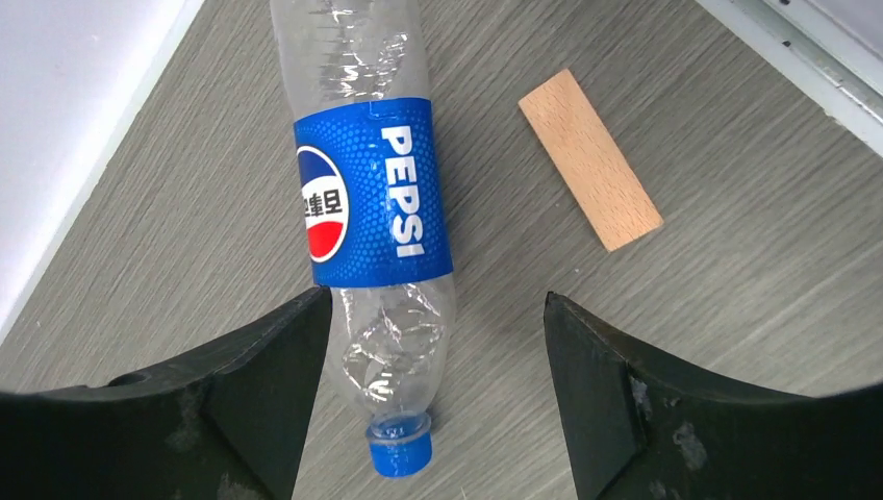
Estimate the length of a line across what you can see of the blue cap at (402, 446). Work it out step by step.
Actual span: about 2.8 cm
Edge pixels: (370, 452), (430, 442)
Span in the image = sqrt((430 - 370)^2 + (452 - 442)^2) = 61 px
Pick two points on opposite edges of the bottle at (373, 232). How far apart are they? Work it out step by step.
Actual span: about 6.2 cm
Edge pixels: (309, 242), (444, 222)
Span in the image = sqrt((444 - 309)^2 + (242 - 222)^2) = 136 px
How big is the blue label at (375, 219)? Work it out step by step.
Actual span: about 7.4 cm
Edge pixels: (360, 104), (384, 285)
Span in the image = sqrt((384 - 360)^2 + (285 - 104)^2) = 183 px
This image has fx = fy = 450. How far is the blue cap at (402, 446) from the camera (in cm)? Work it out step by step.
Depth = focal length * actual span / span in the image = 450 * 2.8 / 61 = 20.7 cm
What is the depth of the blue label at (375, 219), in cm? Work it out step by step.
Depth = focal length * actual span / span in the image = 450 * 7.4 / 183 = 18.2 cm
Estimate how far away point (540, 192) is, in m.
0.207
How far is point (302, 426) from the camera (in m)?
0.123
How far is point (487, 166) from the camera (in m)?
0.214
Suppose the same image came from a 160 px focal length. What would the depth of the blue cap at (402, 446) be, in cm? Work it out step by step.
Depth = focal length * actual span / span in the image = 160 * 2.8 / 61 = 7.3 cm
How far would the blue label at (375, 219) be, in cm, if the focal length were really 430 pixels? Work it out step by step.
Depth = focal length * actual span / span in the image = 430 * 7.4 / 183 = 17.4 cm
